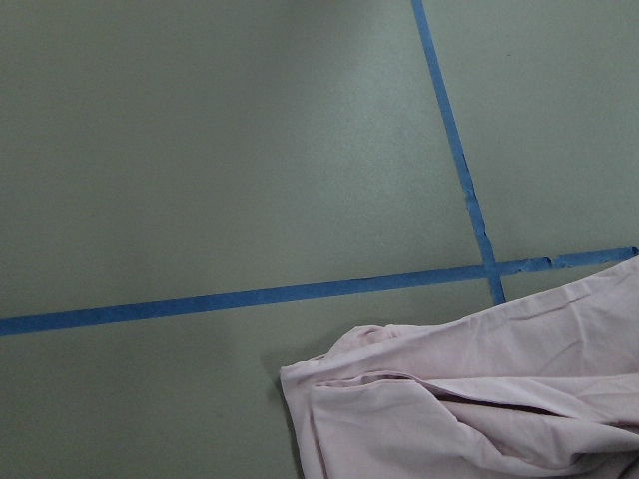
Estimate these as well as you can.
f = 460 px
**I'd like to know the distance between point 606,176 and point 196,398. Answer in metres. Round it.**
0.34 metres

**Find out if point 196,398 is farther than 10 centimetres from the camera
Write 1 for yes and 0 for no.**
1

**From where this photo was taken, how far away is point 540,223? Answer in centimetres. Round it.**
34 centimetres

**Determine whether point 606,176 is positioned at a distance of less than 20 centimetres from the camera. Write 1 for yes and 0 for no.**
0

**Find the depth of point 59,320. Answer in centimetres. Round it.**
27 centimetres

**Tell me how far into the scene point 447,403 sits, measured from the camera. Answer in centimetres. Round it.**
29 centimetres

